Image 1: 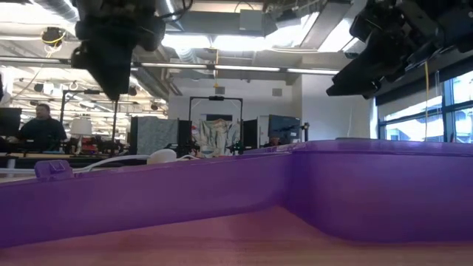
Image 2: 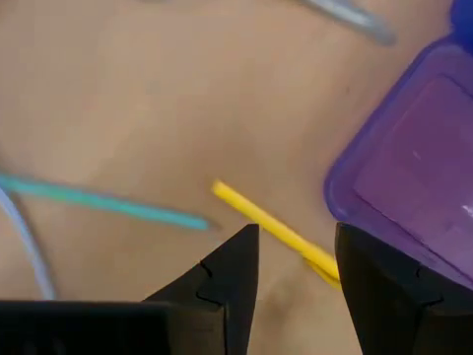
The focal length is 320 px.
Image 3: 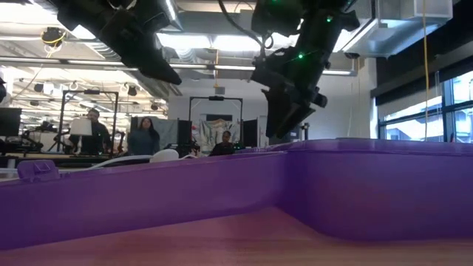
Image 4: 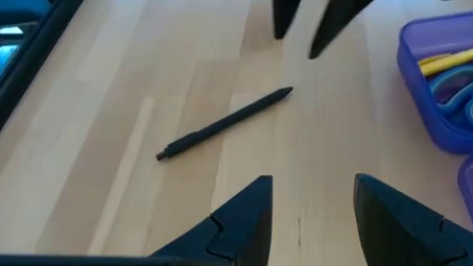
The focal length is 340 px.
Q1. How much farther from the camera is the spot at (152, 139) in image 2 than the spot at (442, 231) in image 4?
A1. 146 millimetres

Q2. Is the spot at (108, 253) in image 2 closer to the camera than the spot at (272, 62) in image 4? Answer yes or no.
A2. yes

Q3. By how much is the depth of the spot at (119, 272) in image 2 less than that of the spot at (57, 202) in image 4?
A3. 105 millimetres

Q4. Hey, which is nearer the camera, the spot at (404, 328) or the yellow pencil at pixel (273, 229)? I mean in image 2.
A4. the spot at (404, 328)

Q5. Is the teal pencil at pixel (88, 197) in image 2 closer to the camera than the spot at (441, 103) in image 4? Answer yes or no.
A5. yes

